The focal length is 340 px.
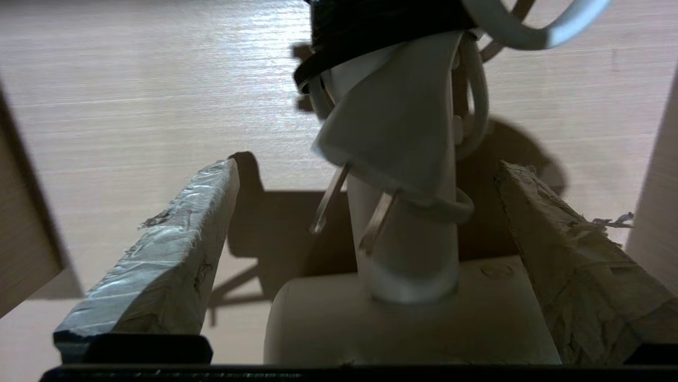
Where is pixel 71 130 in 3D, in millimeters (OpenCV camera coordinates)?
(-107, -25, 135)

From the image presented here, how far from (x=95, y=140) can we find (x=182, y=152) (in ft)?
0.11

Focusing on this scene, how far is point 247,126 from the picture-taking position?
13.8 cm

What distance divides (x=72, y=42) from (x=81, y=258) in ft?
0.29

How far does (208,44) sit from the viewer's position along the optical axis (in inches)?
5.09

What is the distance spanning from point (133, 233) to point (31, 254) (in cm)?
3.9

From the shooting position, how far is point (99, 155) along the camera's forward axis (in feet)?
0.45

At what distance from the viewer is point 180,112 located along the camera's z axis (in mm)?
135

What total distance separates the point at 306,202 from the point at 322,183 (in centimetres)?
1.1

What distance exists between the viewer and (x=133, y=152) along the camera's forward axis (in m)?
0.14

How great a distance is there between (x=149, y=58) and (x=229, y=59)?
3.1 cm

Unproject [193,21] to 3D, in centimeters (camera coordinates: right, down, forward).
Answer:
(-5.5, -6.4, 12.7)

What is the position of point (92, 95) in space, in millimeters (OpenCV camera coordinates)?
(-97, -38, 132)

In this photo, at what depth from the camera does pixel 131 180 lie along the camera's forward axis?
141 millimetres

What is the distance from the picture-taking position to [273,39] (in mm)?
129

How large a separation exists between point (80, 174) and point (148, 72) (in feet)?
0.17

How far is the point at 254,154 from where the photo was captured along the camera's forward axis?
0.14m

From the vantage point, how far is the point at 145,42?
12.8 cm
